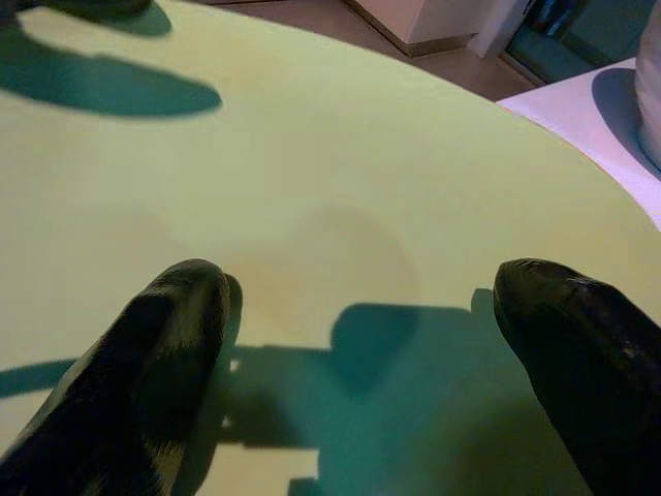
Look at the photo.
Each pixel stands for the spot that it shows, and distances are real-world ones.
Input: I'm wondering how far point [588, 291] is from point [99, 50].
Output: The real-world distance between point [99, 50] and point [588, 291] is approximately 16.6 cm.
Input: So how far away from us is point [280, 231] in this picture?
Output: The estimated depth of point [280, 231] from the camera is 12.2 cm.
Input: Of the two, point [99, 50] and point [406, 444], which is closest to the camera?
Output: Of point [406, 444] and point [99, 50], the one nearer the lens is point [406, 444].
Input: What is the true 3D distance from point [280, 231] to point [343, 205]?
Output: The distance from point [280, 231] to point [343, 205] is 2.4 cm.
